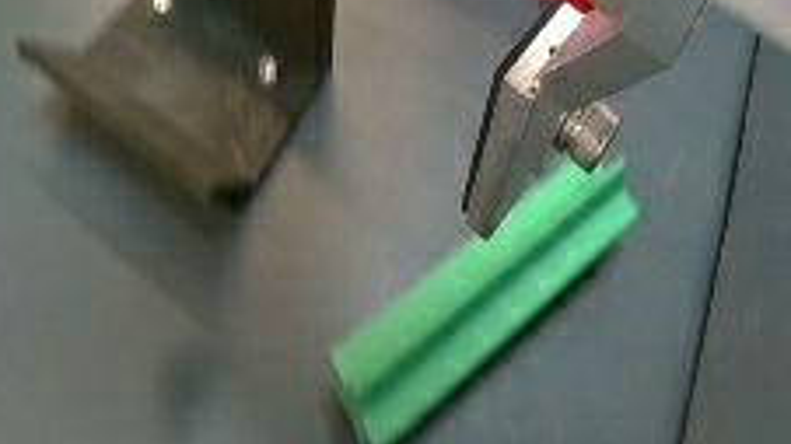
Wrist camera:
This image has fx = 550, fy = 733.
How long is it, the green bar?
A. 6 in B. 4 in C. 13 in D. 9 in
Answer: A
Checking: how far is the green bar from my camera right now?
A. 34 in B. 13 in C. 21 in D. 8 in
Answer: D
